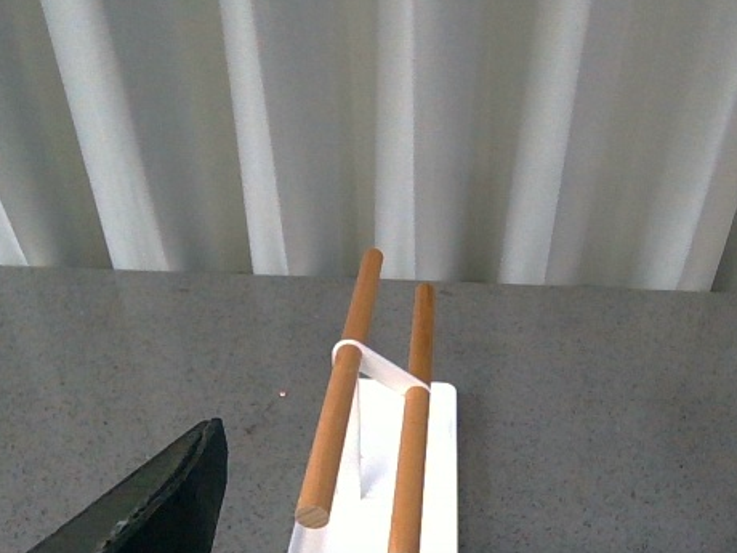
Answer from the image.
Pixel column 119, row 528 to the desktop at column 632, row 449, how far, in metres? 0.472 m.
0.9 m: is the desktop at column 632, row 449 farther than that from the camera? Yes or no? No.
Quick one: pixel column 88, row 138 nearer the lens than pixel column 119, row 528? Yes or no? No.
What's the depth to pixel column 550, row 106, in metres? 0.591 m.
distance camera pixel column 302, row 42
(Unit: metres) 0.604 m.
